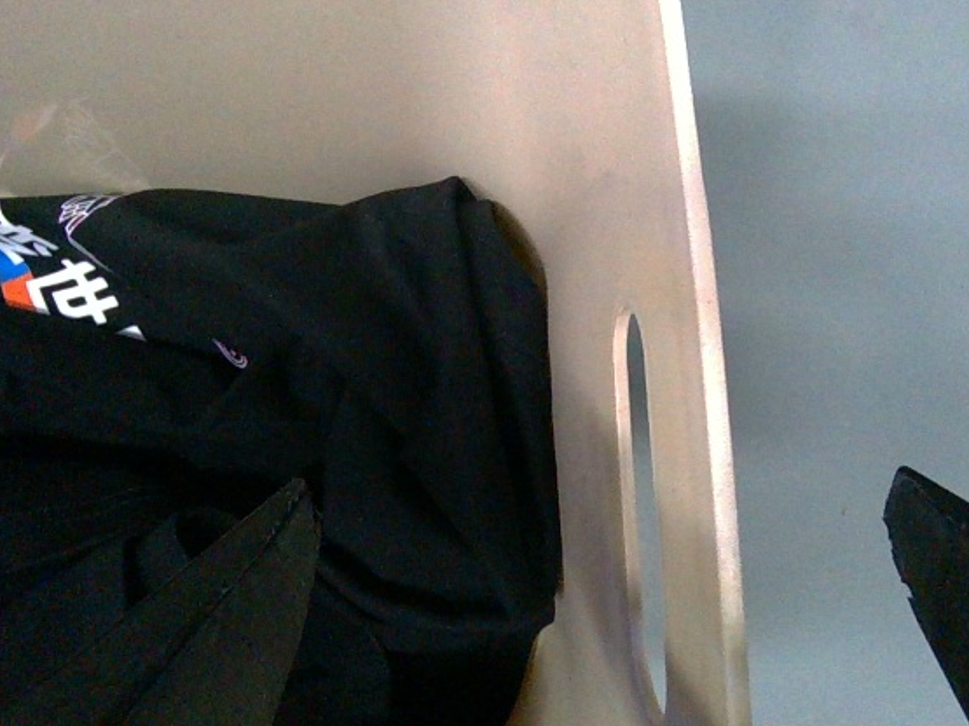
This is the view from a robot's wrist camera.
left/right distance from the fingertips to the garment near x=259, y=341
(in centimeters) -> left by 11.1 cm
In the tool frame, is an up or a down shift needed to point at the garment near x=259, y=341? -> down
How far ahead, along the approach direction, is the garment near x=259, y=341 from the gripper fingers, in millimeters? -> 153 mm
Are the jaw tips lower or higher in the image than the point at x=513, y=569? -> higher
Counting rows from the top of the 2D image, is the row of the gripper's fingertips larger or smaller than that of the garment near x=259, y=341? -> larger
